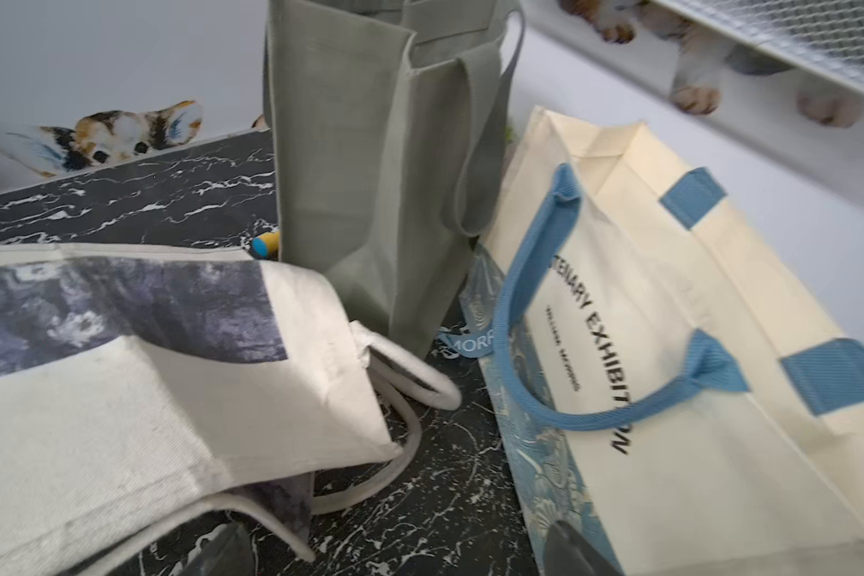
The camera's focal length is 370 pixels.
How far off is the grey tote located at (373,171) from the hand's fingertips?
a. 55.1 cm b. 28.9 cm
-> b
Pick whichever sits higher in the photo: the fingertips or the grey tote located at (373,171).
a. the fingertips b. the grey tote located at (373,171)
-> b
